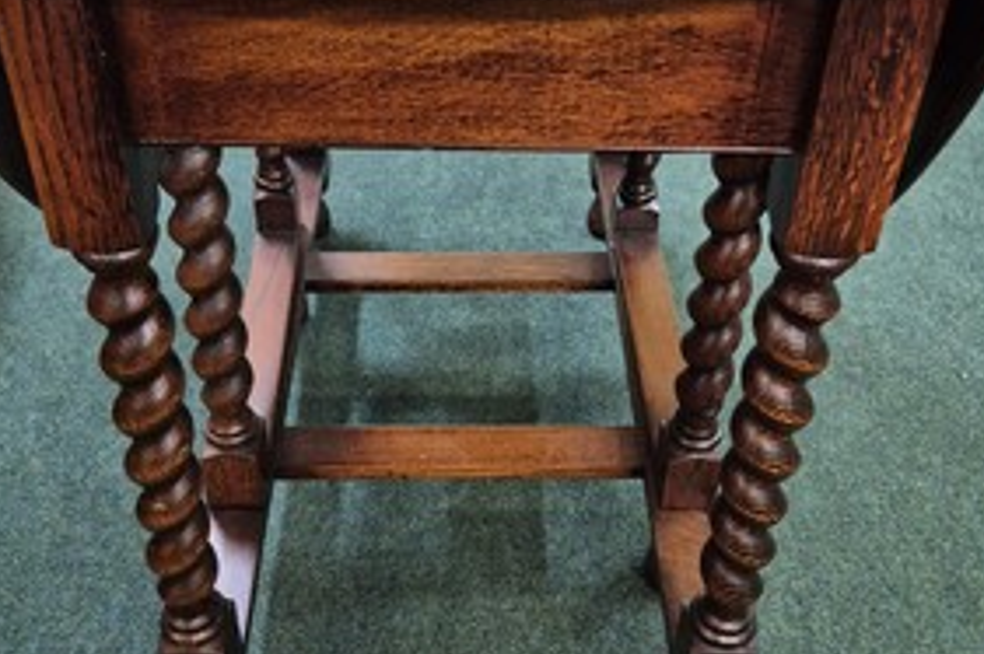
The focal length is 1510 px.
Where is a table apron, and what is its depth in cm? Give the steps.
Position in the image: (463, 68)
Edge pixels: (113, 61), (814, 68)
Size in the image = √((814 − 113)² + (68 − 61)²) = 701 px
True size ≈ 29.2 cm
Distance = focal length × true size / size in the image = 1510 × 29.2 / 701 = 62.9 cm
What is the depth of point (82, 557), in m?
1.039
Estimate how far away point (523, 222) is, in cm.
138.4
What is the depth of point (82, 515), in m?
1.069
